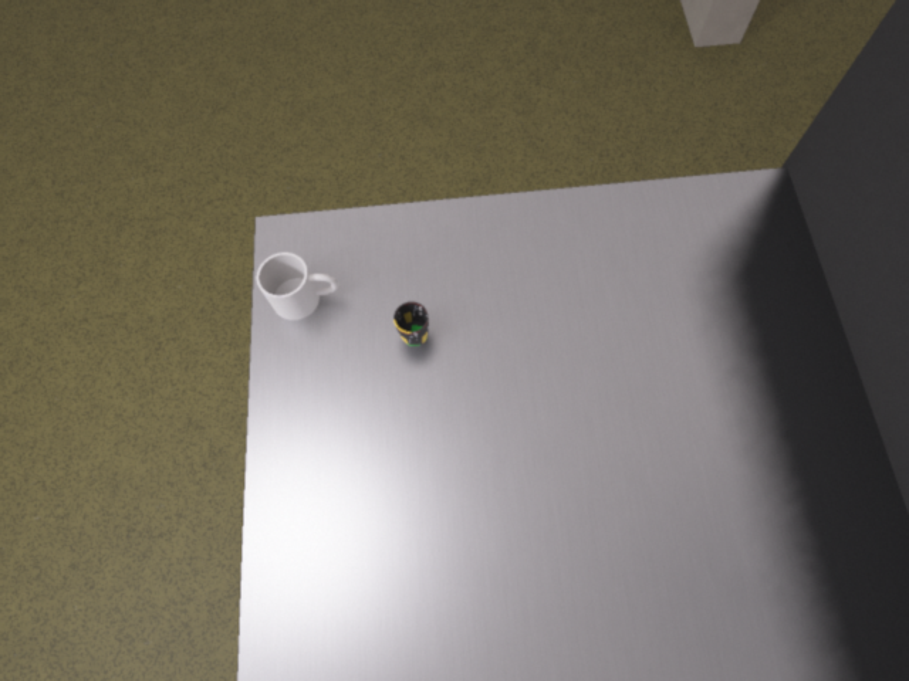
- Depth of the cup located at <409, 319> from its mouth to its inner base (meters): 0.053 meters
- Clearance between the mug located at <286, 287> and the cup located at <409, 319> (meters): 0.102 meters
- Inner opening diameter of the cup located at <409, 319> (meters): 0.044 meters
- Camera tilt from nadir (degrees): 23°
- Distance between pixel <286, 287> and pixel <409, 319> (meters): 0.200 meters
